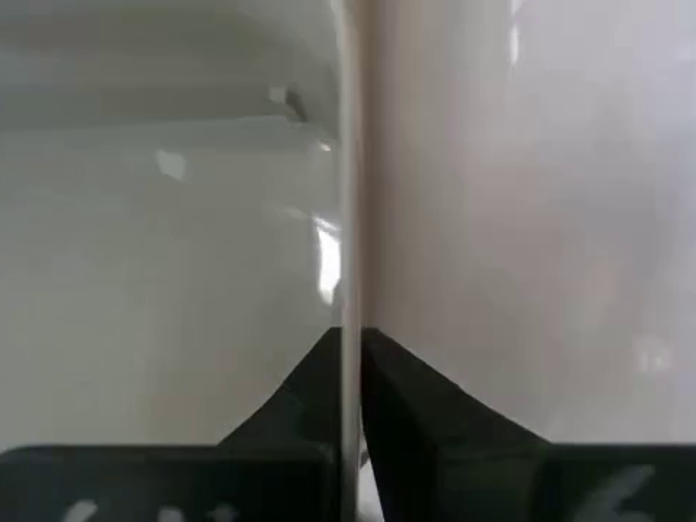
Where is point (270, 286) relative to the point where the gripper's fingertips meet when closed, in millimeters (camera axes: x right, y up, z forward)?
(-36, 9, 98)

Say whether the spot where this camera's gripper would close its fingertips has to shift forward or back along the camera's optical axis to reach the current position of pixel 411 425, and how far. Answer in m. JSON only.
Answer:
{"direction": "back", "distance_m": 0.044}

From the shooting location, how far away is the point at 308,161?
0.210 m

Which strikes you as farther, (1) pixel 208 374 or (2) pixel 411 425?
(1) pixel 208 374

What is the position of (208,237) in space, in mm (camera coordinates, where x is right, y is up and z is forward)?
(-63, 11, 208)

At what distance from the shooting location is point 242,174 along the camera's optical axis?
0.208m

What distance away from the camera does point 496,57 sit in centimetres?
29.4

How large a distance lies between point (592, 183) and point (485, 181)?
61 mm

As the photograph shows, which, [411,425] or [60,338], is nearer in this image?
[411,425]

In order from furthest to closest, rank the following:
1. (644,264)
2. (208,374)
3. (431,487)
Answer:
(644,264), (208,374), (431,487)

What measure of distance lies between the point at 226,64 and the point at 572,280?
0.774 feet

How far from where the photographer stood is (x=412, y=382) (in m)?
0.077

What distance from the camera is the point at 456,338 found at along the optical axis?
0.343 metres

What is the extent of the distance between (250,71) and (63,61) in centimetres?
8.0

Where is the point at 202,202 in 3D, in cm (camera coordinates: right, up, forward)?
(-6.6, 2.7, 20.8)

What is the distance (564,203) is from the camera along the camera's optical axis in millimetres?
293

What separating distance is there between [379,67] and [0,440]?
31.4cm

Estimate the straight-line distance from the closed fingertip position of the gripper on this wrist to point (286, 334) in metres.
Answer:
0.103

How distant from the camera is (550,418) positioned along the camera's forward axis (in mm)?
323

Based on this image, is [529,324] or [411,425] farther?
[529,324]

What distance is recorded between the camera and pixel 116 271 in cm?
20.9

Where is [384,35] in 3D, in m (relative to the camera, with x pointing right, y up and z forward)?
(0.024, 0.153, 0.322)

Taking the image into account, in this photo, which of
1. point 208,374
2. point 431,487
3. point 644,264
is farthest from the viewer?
point 644,264

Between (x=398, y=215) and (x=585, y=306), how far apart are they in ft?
0.438

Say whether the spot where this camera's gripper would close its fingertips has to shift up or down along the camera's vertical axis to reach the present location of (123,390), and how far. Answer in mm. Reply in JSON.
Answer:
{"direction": "down", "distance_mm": 40}

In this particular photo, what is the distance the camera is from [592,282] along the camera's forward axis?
0.967 ft

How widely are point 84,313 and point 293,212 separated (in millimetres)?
109
